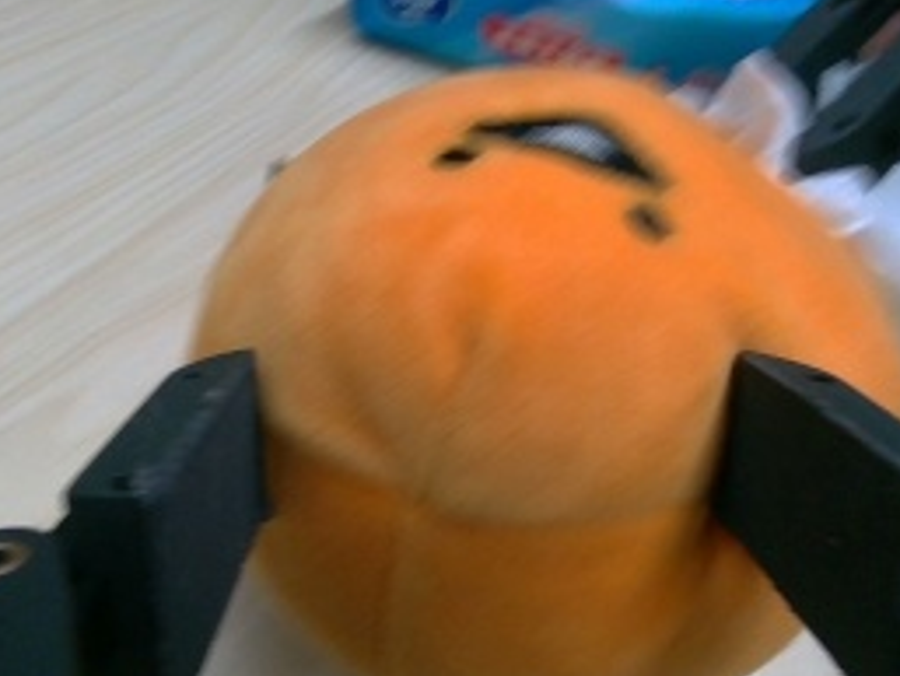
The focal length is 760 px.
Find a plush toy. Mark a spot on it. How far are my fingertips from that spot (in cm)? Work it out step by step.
Where the fingertips would meet: at (492, 401), depth ~ 11.4 cm
Plush toy: at (544, 404), depth ~ 7.9 cm
Ahead = object depth - fingertip depth = 7.9 - 11.4 = -3.5 cm
Right of the fingertips ~ 0.3 cm
Down from the fingertips ~ -0.2 cm
Total distance = sqrt(ahead**2 + right**2 + down**2) = sqrt((-3.5)**2 + 0.3**2 + (-0.2)**2) = 3.5 cm
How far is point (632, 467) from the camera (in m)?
0.081
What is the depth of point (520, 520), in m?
0.080
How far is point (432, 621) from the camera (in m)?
0.086
